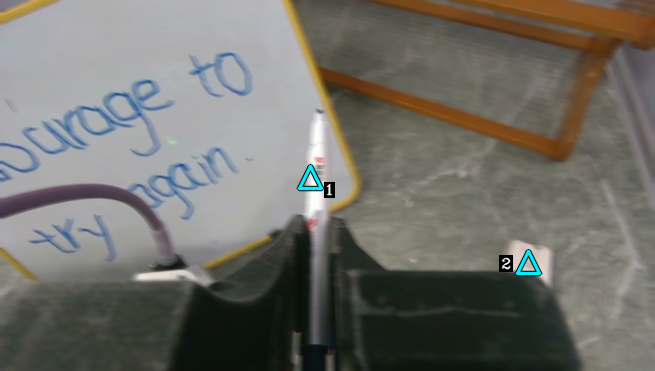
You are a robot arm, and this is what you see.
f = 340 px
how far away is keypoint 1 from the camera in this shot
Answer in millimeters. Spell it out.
One hundred fifty-two millimetres.
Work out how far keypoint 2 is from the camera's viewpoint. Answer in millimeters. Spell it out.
Three hundred thirty millimetres.
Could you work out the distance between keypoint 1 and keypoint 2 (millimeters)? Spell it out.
Two hundred eighty-two millimetres.
